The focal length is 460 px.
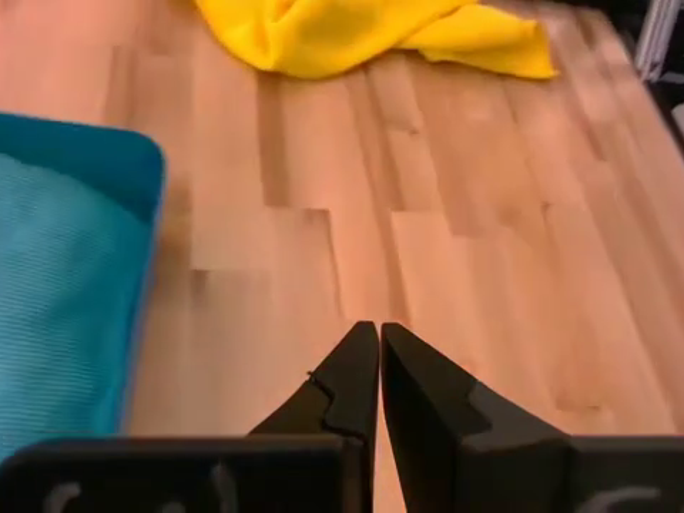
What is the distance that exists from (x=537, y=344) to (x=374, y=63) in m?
0.255

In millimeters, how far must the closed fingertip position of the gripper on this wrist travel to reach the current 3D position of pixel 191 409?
159

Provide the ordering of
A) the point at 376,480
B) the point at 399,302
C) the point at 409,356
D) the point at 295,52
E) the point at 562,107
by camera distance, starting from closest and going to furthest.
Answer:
the point at 409,356 → the point at 376,480 → the point at 399,302 → the point at 295,52 → the point at 562,107

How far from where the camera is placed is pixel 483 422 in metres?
0.061

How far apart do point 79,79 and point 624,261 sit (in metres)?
0.418

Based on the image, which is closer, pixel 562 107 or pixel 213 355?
pixel 213 355

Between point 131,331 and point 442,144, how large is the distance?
0.859 feet

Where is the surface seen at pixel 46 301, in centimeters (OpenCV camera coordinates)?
(-12.6, 1.9, 19.4)

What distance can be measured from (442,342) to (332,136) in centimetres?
16.6

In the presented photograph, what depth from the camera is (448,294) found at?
0.994ft

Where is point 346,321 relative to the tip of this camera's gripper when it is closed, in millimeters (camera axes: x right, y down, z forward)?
(-6, 18, 166)

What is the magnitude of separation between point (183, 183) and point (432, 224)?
0.555 feet

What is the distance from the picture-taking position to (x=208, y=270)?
0.267 m

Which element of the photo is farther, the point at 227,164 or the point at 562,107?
the point at 562,107

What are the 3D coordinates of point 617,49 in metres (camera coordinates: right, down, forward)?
(0.299, -0.225, 0.500)

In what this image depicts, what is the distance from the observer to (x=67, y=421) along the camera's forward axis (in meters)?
0.183

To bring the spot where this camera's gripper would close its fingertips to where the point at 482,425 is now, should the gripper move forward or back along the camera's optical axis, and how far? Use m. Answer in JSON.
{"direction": "back", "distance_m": 0.049}

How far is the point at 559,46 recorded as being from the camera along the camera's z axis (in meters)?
0.471

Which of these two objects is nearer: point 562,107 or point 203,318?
point 203,318

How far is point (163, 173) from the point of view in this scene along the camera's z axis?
22.2 cm

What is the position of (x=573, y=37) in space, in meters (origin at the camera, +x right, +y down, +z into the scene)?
(0.244, -0.231, 0.487)

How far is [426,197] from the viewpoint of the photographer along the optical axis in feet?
1.100

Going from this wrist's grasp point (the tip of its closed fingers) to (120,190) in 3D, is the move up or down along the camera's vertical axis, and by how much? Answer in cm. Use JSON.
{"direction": "up", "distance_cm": 5.4}

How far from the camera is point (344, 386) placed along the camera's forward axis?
0.072m

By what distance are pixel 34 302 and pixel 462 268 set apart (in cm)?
24.5

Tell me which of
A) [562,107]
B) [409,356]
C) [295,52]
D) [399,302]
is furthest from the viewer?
[562,107]

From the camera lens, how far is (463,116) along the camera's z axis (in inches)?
15.17
